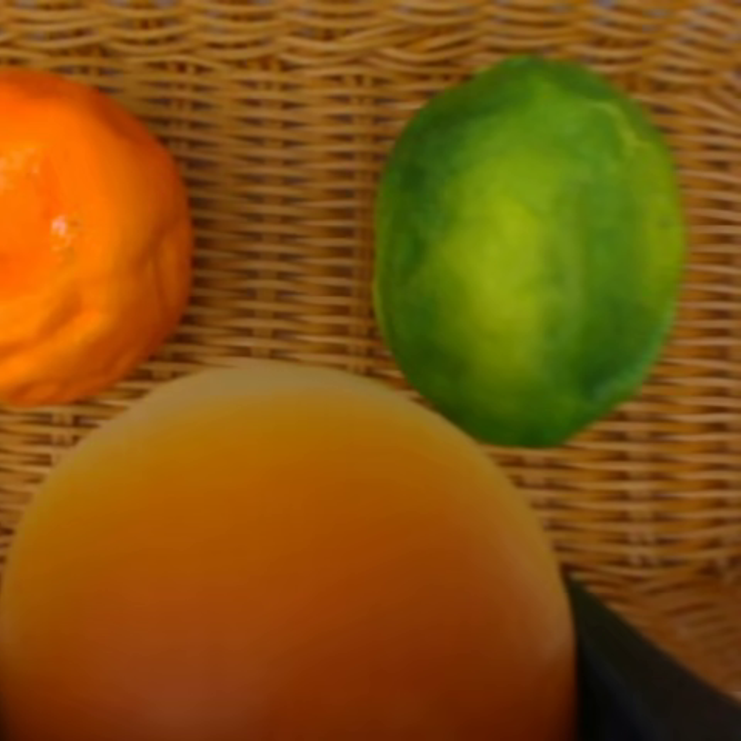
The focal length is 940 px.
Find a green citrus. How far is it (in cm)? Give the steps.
Position in the image: (528, 249)
Edge pixels: (531, 57), (531, 446)
Apparent size = 446 - 57 = 389 px
Physical size: about 8.3 cm
Depth = focal length * physical size / apparent size = 940 * 8.3 / 389 = 20.1 cm
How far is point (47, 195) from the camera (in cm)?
18.7
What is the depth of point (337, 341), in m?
0.24
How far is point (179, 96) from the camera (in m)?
0.24
